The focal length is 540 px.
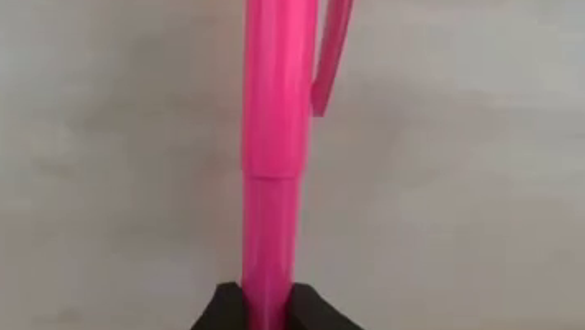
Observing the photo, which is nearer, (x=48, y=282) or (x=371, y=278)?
(x=48, y=282)

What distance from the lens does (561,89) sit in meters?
0.14

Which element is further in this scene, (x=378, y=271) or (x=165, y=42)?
(x=378, y=271)

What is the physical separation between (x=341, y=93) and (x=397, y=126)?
17mm

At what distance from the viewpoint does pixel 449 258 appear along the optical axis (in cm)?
15.0

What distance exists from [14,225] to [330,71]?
0.08 meters

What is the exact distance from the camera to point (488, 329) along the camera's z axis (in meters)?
0.16

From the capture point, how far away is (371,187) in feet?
0.46

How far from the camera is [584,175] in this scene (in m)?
0.15

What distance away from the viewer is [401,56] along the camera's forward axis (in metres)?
0.13

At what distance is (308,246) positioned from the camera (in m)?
0.14

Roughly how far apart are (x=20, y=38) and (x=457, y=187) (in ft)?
0.36

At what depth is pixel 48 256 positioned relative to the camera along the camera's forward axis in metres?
0.12

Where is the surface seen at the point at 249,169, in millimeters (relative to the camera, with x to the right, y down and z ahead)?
(-8, 1, 92)

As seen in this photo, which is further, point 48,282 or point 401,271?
point 401,271

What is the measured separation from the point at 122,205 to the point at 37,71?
36 mm

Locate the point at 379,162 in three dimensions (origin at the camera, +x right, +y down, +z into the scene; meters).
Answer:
(0.021, 0.000, 0.137)

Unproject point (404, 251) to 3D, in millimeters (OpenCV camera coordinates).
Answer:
(29, 23, 146)

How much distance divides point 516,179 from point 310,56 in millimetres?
83

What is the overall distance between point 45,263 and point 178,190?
38 mm

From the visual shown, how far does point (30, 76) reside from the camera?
0.369ft
